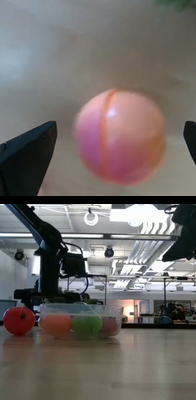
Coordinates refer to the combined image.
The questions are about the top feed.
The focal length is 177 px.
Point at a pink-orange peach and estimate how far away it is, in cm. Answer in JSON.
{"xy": [120, 142], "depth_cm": 8.6}
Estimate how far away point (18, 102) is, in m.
0.12
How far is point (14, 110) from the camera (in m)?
0.12
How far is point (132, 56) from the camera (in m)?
0.12
